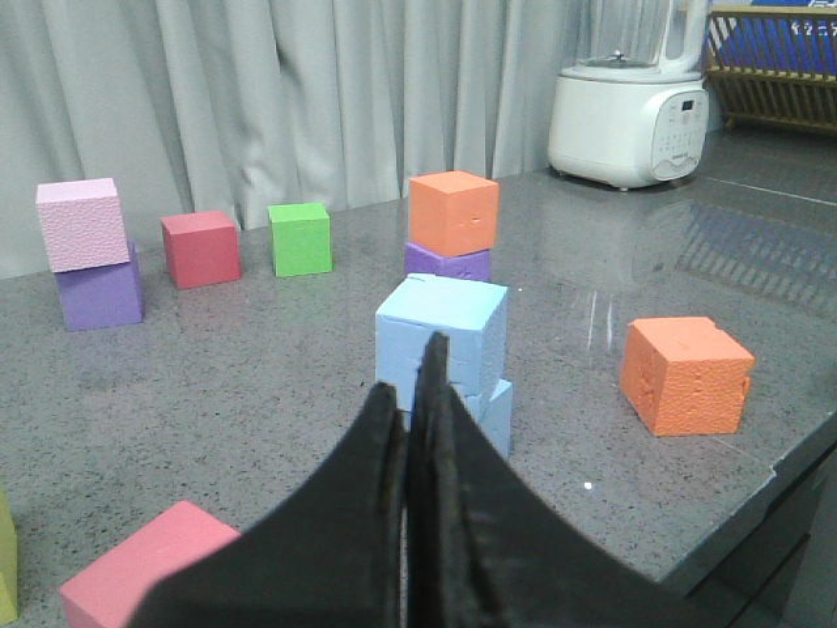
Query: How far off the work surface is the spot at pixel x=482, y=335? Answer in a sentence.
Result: Its height is 11.4cm.
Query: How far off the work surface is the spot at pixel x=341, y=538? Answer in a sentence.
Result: Its height is 22.1cm.
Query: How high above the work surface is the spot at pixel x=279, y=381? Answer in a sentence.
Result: Its height is 0.0cm.
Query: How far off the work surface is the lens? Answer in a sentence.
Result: It's 27.3cm up.
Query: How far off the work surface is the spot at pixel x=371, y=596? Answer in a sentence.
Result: Its height is 22.5cm.
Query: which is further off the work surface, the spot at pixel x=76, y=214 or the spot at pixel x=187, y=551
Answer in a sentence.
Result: It's the spot at pixel x=76, y=214.
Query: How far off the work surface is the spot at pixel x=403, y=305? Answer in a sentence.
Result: Its height is 11.8cm.
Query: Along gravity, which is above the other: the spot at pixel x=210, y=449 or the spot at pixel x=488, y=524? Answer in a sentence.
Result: It's the spot at pixel x=488, y=524.
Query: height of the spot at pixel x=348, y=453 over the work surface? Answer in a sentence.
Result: It's 21.3cm up.
